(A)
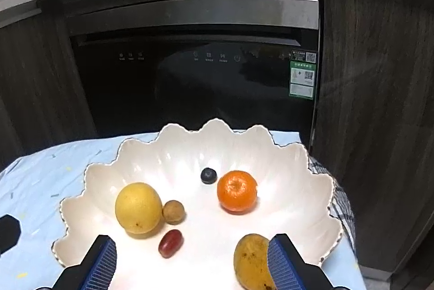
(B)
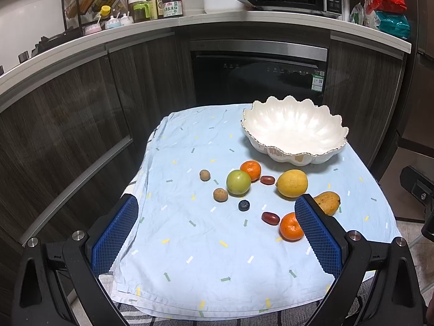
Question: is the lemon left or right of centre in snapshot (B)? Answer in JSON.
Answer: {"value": "right"}

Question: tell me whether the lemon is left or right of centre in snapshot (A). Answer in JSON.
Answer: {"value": "left"}

